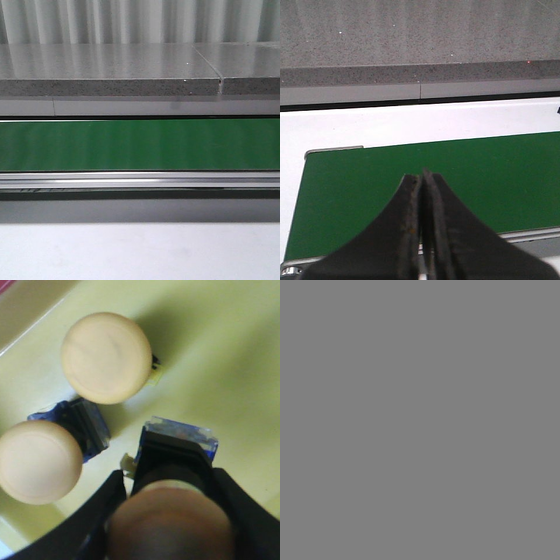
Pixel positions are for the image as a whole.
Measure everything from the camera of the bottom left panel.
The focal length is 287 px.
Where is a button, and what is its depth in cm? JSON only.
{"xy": [172, 522], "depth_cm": 7.1}
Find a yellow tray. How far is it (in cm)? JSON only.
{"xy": [262, 379], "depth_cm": 20.0}
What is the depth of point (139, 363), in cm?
12.4
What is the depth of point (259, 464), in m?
0.209
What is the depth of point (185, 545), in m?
0.070
